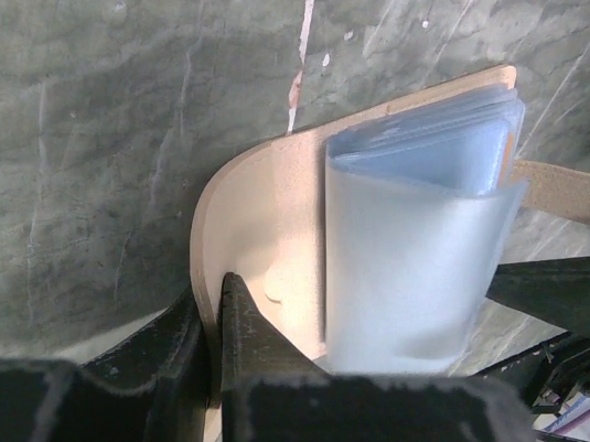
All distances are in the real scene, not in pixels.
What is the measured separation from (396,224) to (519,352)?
25.2 centimetres

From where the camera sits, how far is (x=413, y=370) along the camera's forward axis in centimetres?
17.8

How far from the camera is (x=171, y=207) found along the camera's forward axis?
12.8 centimetres

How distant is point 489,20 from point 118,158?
12.7 centimetres

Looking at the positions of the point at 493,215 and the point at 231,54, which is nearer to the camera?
the point at 231,54

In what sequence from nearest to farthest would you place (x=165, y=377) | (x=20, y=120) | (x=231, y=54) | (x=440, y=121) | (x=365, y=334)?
(x=165, y=377), (x=20, y=120), (x=231, y=54), (x=440, y=121), (x=365, y=334)

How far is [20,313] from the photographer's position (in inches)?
4.63

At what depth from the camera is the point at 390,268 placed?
0.157m

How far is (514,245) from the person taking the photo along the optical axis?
25.6 centimetres

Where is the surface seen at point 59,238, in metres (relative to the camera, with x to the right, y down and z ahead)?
(-0.060, 0.004, 0.114)

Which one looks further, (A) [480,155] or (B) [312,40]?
(A) [480,155]

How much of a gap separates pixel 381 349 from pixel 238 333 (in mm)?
95

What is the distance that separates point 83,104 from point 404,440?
9.8 centimetres

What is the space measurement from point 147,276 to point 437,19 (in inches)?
4.57

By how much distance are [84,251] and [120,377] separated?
0.204 feet

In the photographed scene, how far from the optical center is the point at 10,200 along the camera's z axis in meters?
0.102

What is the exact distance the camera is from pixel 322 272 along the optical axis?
0.177m

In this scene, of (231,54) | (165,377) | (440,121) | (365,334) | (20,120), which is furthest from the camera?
(365,334)

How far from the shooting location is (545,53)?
7.42 inches

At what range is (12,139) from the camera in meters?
0.097

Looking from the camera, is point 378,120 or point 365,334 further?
point 365,334

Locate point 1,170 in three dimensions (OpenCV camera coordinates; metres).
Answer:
(-0.065, -0.011, 0.098)

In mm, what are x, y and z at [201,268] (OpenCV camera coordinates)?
(-26, 13, 130)
